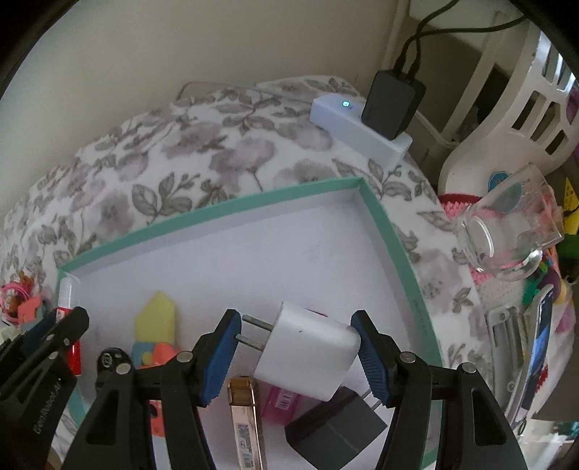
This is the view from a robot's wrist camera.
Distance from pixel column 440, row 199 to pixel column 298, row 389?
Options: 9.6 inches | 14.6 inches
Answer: 9.6 inches
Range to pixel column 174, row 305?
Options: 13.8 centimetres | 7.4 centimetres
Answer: 13.8 centimetres
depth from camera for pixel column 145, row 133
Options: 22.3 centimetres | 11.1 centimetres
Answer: 22.3 centimetres
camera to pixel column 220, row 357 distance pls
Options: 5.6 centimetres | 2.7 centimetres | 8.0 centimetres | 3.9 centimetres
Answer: 8.0 centimetres
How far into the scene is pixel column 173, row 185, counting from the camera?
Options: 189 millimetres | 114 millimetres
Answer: 189 millimetres
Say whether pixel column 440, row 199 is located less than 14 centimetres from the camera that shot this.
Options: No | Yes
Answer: No
